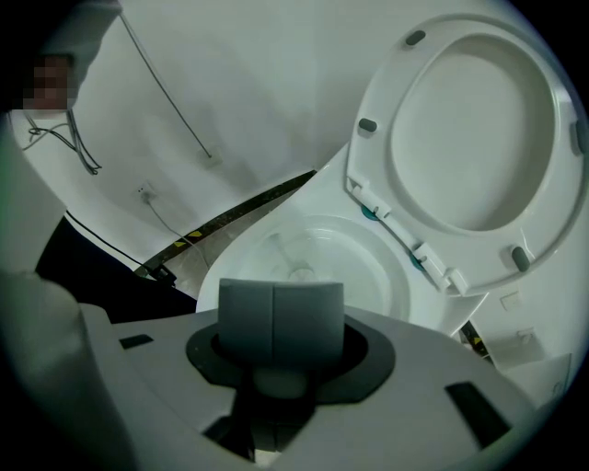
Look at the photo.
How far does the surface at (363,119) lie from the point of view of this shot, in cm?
19.6 centimeters

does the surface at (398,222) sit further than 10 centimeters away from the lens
yes

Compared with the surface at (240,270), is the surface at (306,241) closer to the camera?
no

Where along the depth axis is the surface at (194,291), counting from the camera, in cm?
60.9 centimeters

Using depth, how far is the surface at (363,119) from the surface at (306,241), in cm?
29.1 centimeters

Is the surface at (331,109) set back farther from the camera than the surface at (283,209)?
yes

